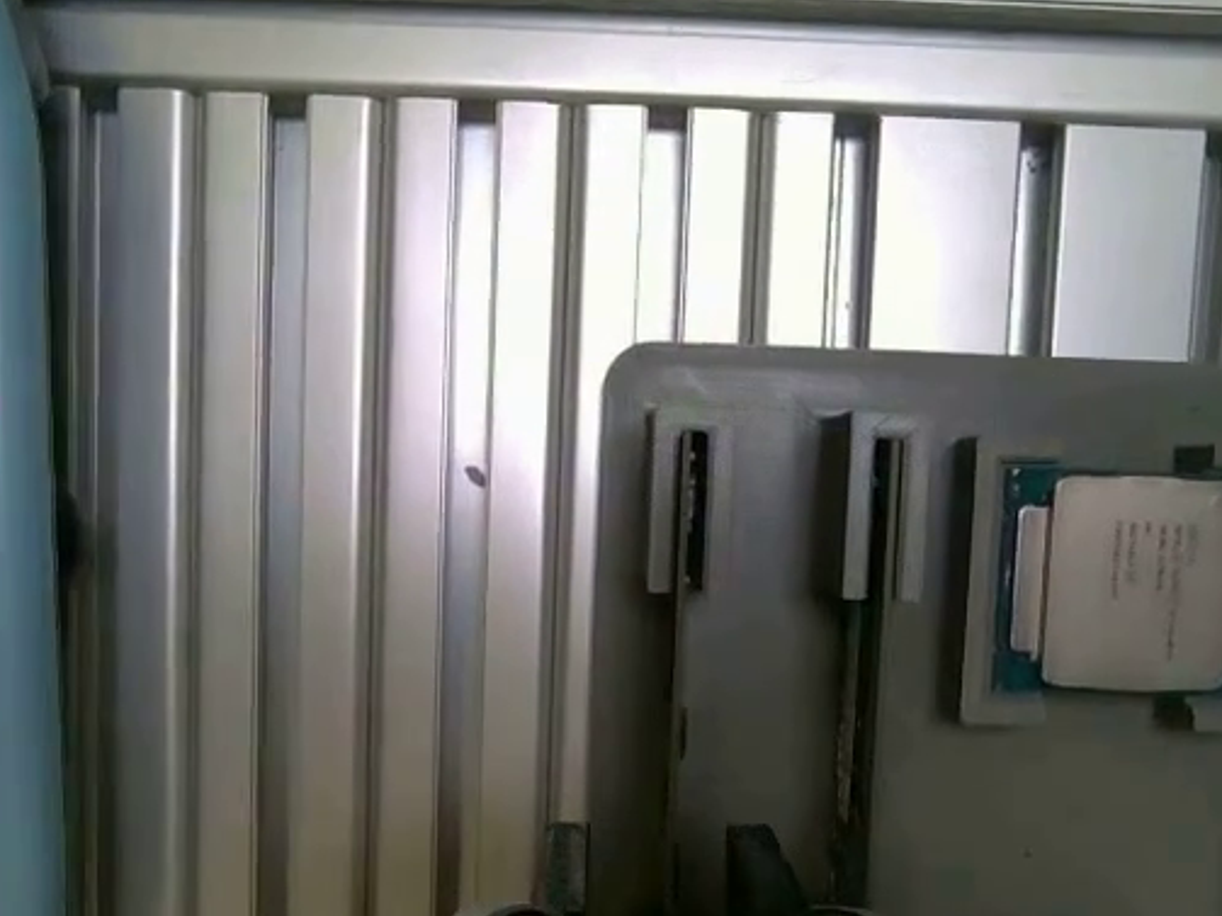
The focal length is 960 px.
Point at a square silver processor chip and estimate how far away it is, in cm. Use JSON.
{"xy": [1145, 550], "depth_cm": 18.6}
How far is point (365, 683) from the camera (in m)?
0.212
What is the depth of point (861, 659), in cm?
19.4
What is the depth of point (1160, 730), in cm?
20.2
